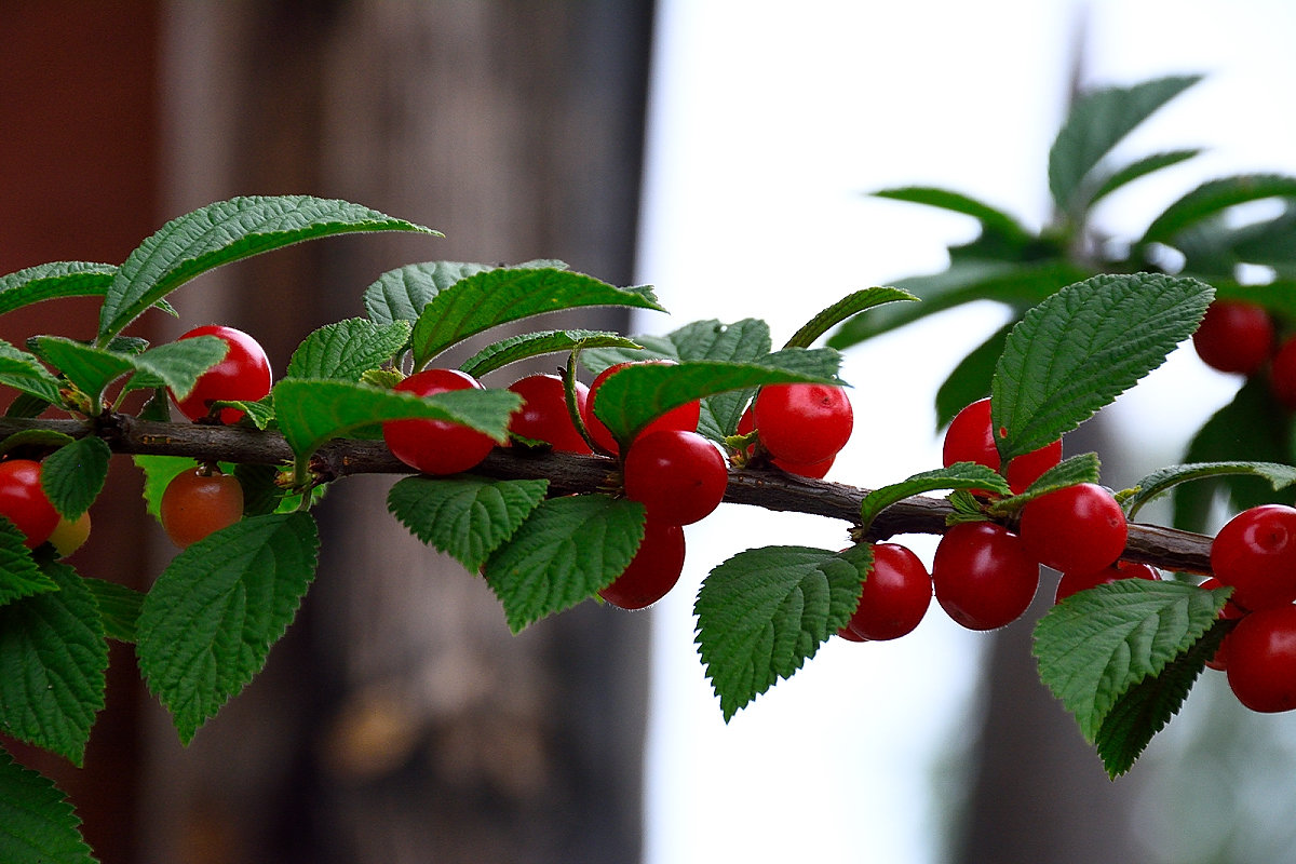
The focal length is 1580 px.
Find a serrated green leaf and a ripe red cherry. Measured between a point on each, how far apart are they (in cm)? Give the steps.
Serrated green leaf: pixel (228, 245), depth ≈ 15.4 cm
Ripe red cherry: pixel (986, 450), depth ≈ 17.7 cm
Offset across the image ≈ 8.1 cm
Depth offset = 17.7 - 15.4 = 2.3 cm
Total distance = sqrt(offset across the image^2 + depth offset^2) = sqrt(8.1^2 + 2.3^2) = 8.4 cm
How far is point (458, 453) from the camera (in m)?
0.160
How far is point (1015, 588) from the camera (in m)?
0.170
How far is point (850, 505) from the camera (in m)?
0.171
